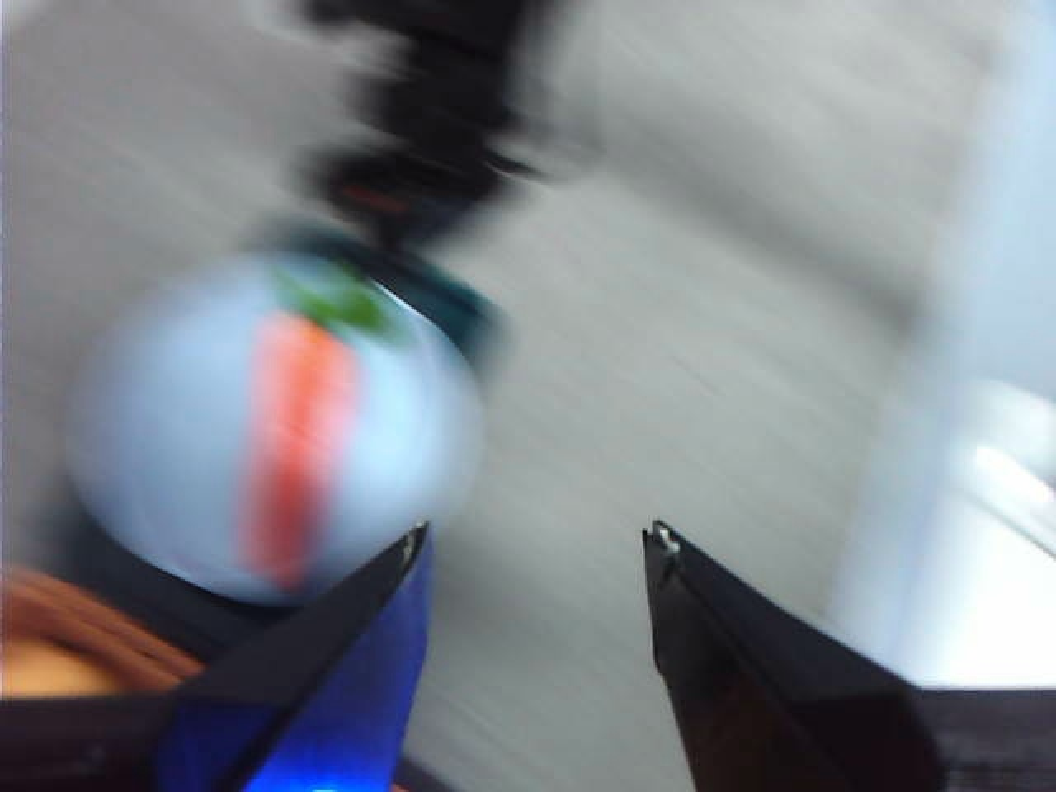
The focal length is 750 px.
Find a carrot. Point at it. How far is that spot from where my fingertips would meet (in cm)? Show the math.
Where the fingertips would meet: at (546, 577), depth ≈ 12.3 cm
Carrot: at (306, 375), depth ≈ 46.7 cm
Ahead = object depth - fingertip depth = 46.7 - 12.3 = 34.4 cm
Right of the fingertips ≈ -14.7 cm
Down from the fingertips ≈ -4.3 cm
Distance = √(ahead² + right² + down²) = √(34.4² + (-14.7)² + (-4.3)²) = 37.7 cm
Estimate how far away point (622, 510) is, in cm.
43.2
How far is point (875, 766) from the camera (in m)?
0.062
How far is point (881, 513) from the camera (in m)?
0.434
